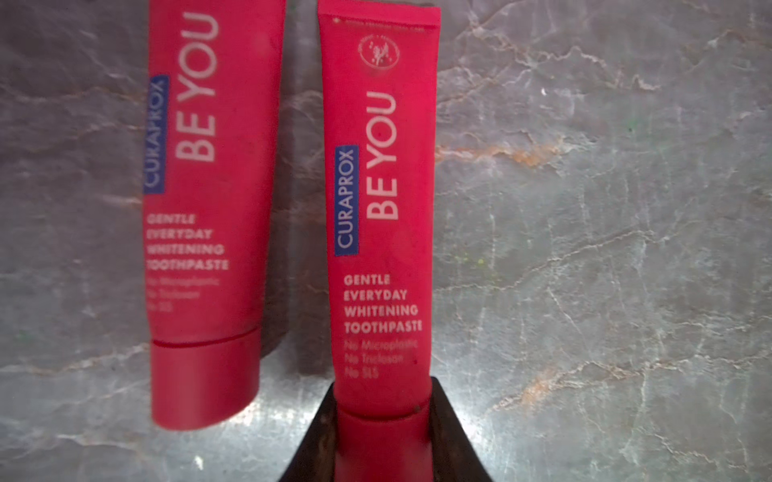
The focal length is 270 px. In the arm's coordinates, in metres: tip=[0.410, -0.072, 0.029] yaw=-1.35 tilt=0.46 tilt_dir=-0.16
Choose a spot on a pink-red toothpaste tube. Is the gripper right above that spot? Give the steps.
Pink-red toothpaste tube: pixel (215, 42)
Spot straight below the gripper: (384, 392)
Error right in the picture ≈ -0.050 m
Error up in the picture ≈ 0.107 m
Picture right, in the arm's axes = (cos(yaw), sin(yaw)) = (cos(-1.35), sin(-1.35)) = (0.219, -0.976)
Picture up, in the arm's axes = (-sin(yaw), cos(yaw)) = (0.976, 0.219)
Move = error right × picture right + error up × picture up = -0.050 × (0.219, -0.976) + 0.107 × (0.976, 0.219) = (0.093, 0.072) m
Target = tip + move = (0.410, -0.072) + (0.093, 0.072) = (0.503, 0.000) m
Distance to move = √(0.093² + 0.072²) = 0.118 m
Lined up (within 0.02 m)? 0.118 ≥ 0.02, so no
